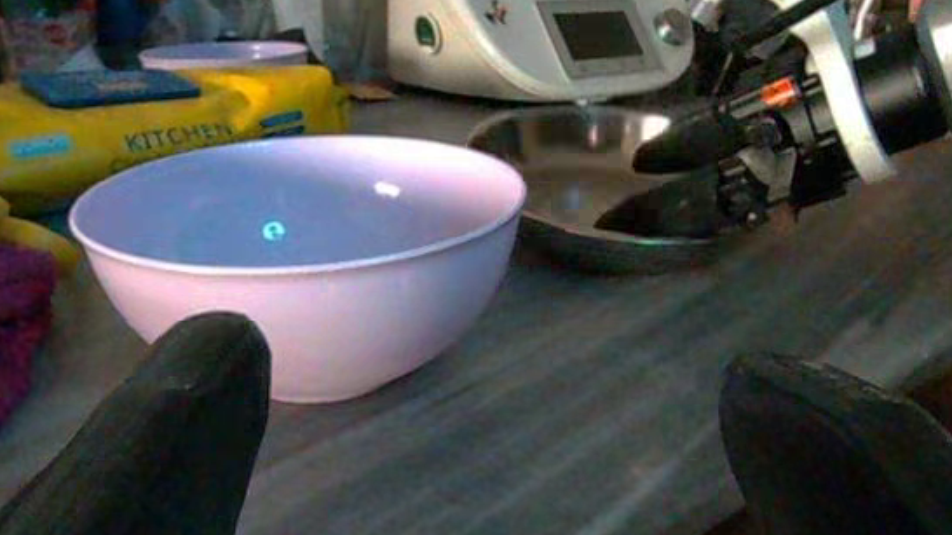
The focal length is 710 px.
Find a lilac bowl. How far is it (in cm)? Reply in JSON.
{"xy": [300, 251], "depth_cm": 28.2}
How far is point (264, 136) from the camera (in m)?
0.43
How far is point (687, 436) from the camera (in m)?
0.21
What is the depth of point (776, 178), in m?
0.29
